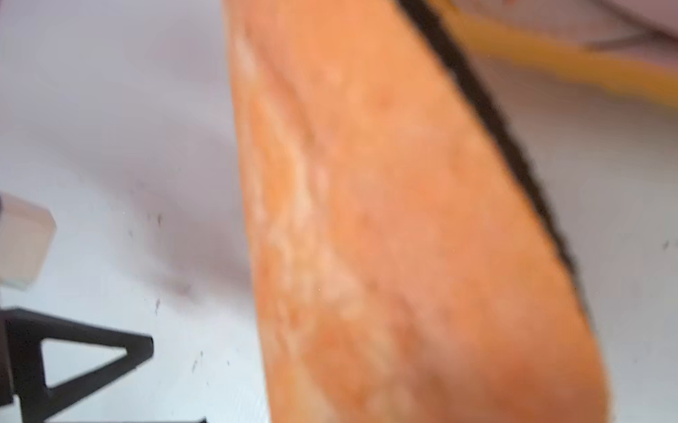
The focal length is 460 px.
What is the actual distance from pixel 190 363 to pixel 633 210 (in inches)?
11.80

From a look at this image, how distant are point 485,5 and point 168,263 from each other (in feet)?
0.901

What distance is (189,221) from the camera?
0.350m

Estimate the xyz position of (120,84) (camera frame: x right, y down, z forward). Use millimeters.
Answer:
(-182, -98, 404)

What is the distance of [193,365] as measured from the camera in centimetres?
33.4

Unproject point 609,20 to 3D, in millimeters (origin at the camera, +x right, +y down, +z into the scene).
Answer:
(133, -86, 221)

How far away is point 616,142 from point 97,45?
415 millimetres

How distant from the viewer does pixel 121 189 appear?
0.390 m

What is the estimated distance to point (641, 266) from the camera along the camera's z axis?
0.687 ft

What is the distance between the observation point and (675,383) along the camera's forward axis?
197 mm

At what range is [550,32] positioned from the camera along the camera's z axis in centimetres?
23.4

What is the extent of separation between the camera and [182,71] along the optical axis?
1.213 feet

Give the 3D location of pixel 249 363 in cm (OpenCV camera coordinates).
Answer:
(-6.1, 9.8, 31.1)

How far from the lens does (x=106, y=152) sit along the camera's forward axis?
40.6 centimetres

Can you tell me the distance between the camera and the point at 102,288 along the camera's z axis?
0.390 m

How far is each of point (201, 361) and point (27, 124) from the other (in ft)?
0.981
